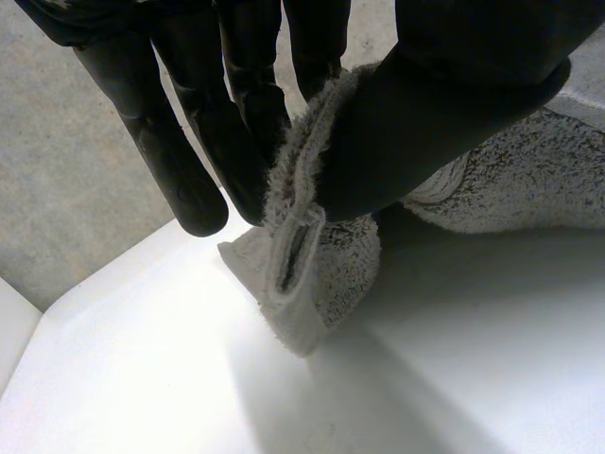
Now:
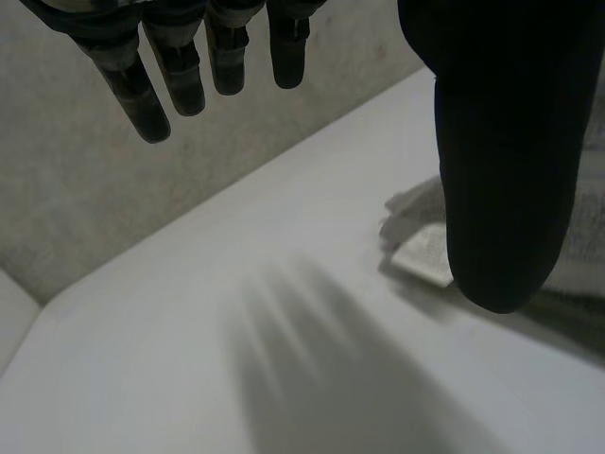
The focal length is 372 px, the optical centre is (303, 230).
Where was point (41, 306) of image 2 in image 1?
[41, 313]
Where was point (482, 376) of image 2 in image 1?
[490, 343]
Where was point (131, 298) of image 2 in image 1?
[135, 297]
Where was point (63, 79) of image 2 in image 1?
[55, 83]
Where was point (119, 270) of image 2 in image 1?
[119, 271]
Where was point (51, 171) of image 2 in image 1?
[46, 175]
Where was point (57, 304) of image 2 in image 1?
[57, 308]
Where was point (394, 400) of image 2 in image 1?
[408, 371]
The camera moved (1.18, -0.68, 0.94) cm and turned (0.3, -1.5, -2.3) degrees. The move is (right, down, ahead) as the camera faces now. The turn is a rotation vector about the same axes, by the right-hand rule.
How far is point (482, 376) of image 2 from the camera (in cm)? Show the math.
In image 1: (490, 343)
Lens distortion: small
Without the rotation = (490, 343) rotated by (-0.3, 1.5, 2.3) degrees = (498, 354)
Shift in y = 354 − 376 = -22 px
Pixels from centre = 354 − 230 = 124 px
Depth = (focal length × move down − pixels from centre × move ahead) / shift = (372 × (-0.68) − 124 × 0.94) / (-22) = (-252.96 − 116.56) / (-22) = -369.52 / (-22) = 16.8 cm
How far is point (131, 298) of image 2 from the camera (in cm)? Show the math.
In image 1: (135, 297)
Lens distortion: small
Without the rotation = (135, 297) rotated by (-0.3, 1.5, 2.3) degrees = (144, 292)
Shift in x = 144 − 131 = 13 px
Pixels from centre = 144 − 303 = -159 px
Depth = (focal length × move right − pixels from centre × move ahead) / shift = (372 × 1.18 − (-159) × 0.94) / 13 = (438.96 − (-149.46)) / 13 = 588.42 / 13 = 45.3 cm
